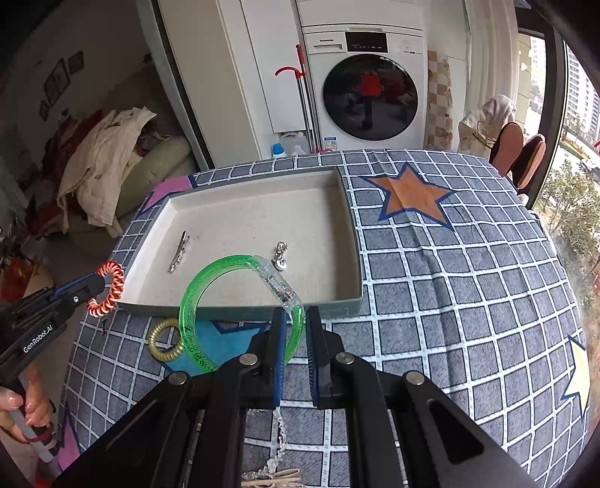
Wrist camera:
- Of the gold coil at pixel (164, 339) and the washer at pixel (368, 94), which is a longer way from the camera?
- the washer
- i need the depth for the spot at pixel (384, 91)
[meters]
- approx. 0.868m
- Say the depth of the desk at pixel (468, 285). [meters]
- approx. 0.197m
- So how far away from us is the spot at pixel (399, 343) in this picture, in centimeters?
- approx. 18.1cm
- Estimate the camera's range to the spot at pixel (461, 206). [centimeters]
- approx. 26.8cm
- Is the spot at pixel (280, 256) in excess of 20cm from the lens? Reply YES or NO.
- YES
